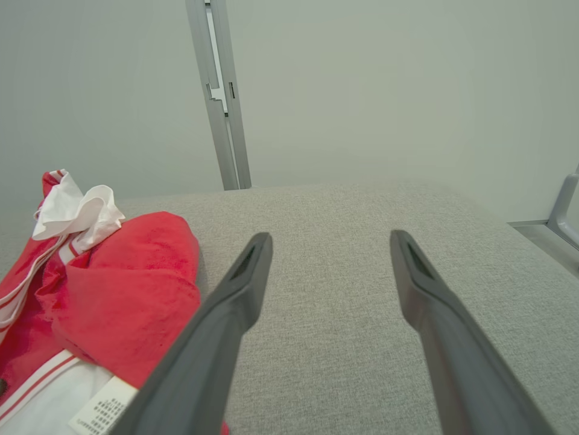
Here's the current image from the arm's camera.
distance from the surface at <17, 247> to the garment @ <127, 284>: 258 mm.
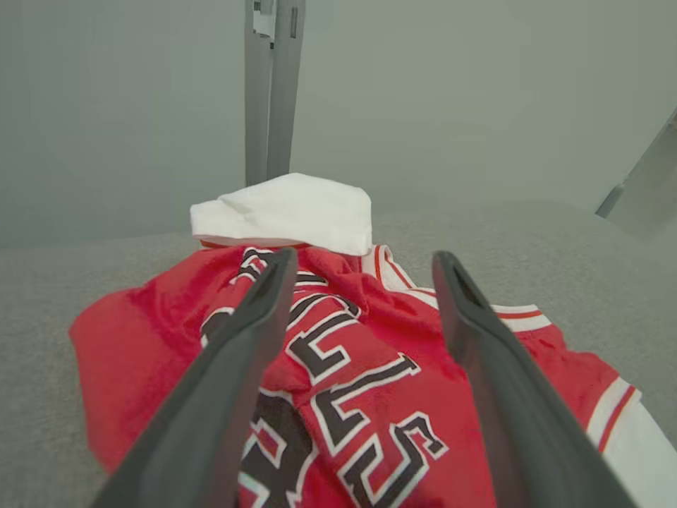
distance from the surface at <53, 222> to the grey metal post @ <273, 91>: 373 mm.
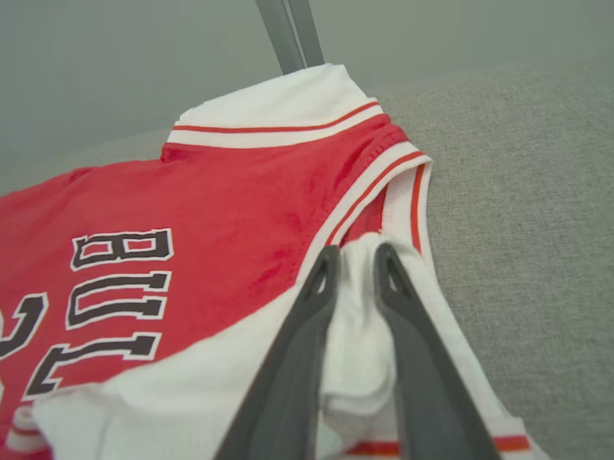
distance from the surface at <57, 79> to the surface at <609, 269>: 830 mm.
